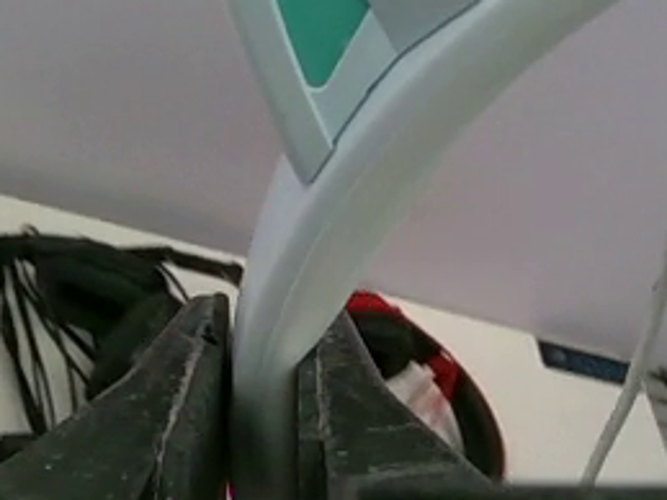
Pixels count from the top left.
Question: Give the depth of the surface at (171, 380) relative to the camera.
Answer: It's 111 millimetres away.

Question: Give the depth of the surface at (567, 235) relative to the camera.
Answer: It's 849 millimetres away.

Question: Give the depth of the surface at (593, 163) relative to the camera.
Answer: It's 791 millimetres away.

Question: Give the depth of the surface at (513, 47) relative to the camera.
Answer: It's 103 millimetres away.

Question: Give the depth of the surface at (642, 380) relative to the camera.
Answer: It's 957 millimetres away.

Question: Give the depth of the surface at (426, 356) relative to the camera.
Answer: It's 798 millimetres away.

